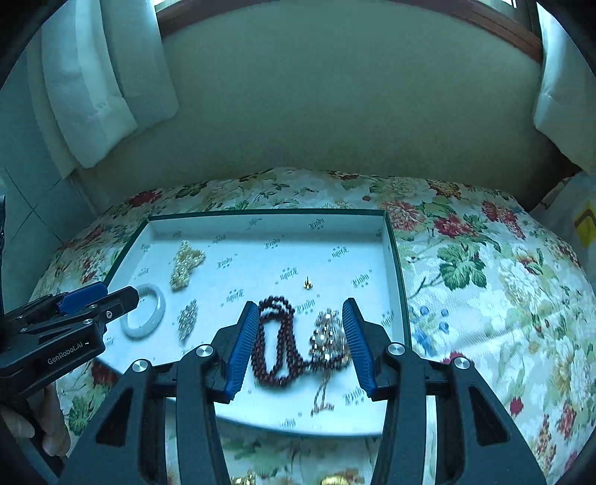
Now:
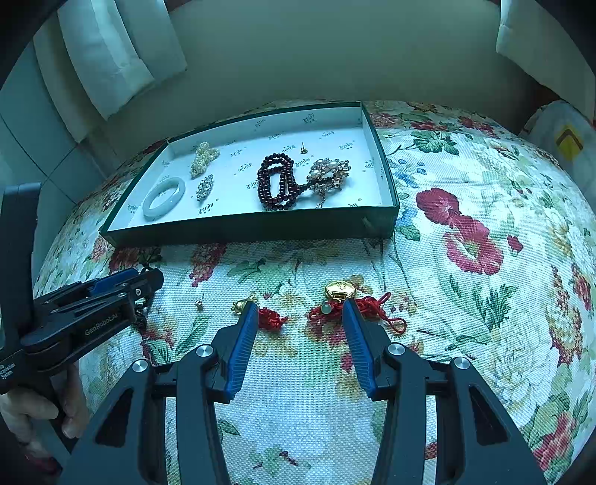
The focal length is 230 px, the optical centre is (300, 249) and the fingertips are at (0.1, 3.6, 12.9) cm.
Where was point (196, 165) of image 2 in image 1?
[177, 277]
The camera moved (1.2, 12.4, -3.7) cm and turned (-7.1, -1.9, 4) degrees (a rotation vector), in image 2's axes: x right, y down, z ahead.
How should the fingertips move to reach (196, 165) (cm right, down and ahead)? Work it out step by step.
In image 1: (177, 277)
Lens distortion: too large to triangulate
Estimated depth ≈ 27.0 cm
Right of the camera ≈ -14.0 cm
Down from the camera ≈ -11.3 cm
Offset = (right, down, depth) - fingertips = (-14.0, -11.3, 27.0) - (0.1, 3.6, 12.9) = (-14.1, -14.9, 14.1) cm
Between the fingers? no
